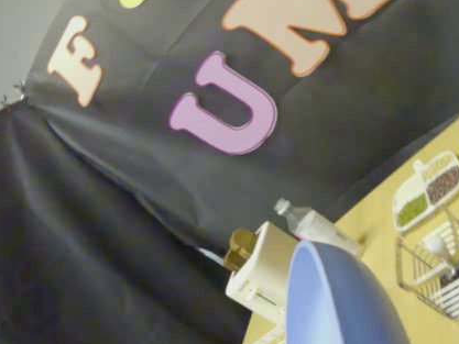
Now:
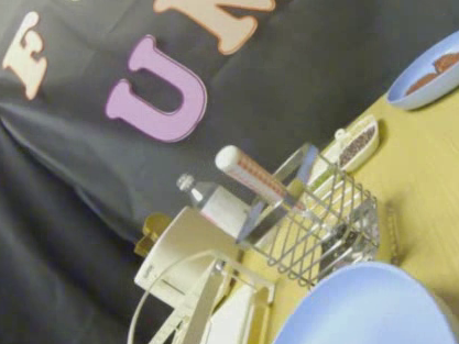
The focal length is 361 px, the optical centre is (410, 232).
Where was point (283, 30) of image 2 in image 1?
[352, 55]
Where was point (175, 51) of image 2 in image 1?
[244, 68]
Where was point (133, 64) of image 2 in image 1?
[201, 78]
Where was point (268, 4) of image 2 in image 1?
[338, 29]
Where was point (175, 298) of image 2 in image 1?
[269, 309]
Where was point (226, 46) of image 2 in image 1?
[299, 68]
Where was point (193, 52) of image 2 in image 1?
[263, 71]
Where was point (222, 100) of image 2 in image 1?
[292, 119]
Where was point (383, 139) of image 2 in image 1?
out of view
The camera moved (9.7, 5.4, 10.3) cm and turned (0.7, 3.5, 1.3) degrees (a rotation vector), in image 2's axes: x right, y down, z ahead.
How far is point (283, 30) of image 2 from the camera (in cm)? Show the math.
Match in image 1: (352, 55)
Lens distortion: too large to triangulate
Estimated depth ≈ 66.2 cm
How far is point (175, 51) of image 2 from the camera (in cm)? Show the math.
Match in image 1: (244, 68)
Lens distortion: too large to triangulate
Estimated depth ≈ 64.2 cm
